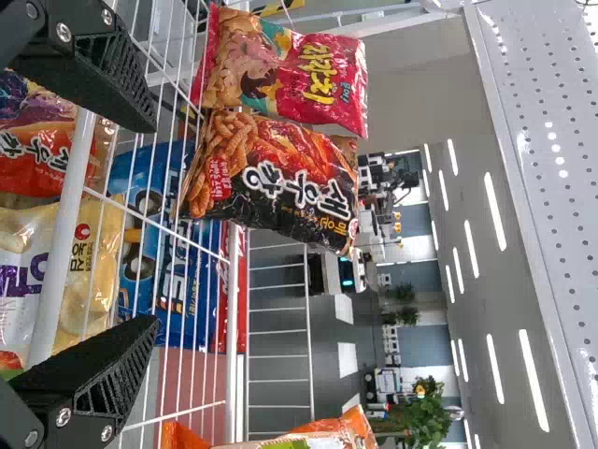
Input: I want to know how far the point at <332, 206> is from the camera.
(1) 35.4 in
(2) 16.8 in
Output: 2
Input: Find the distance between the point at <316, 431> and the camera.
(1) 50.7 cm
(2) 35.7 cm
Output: 2
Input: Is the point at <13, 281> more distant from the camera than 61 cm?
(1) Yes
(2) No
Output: 2
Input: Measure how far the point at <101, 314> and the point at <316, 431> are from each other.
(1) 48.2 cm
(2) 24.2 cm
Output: 2
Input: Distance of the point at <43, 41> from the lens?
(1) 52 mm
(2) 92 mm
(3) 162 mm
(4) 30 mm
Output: 2
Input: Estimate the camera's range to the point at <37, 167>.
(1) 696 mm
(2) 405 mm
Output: 2
